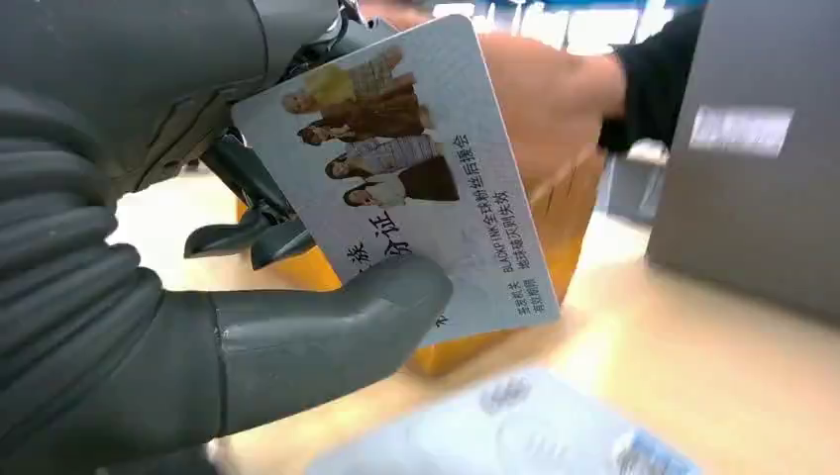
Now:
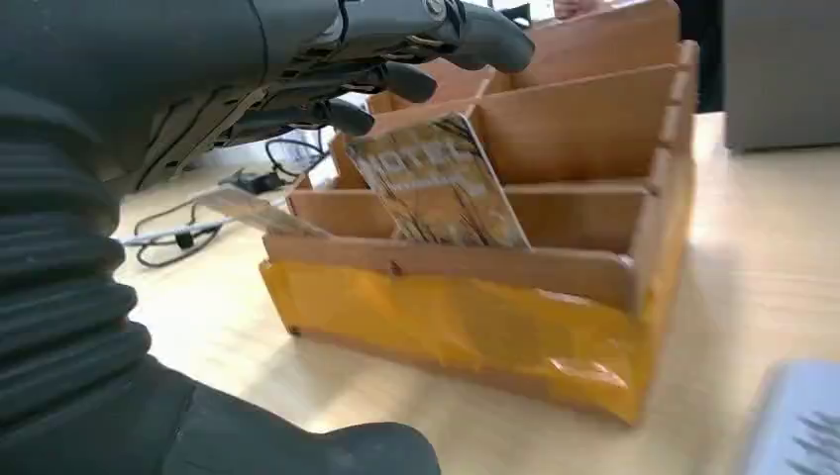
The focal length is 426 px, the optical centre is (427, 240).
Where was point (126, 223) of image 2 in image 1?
hidden
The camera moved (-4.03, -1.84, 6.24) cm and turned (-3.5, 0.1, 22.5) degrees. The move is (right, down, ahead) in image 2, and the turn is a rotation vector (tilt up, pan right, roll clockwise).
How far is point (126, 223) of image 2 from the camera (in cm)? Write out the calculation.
In image 1: hidden, so can't triangulate
Depth by eye: about 77.3 cm
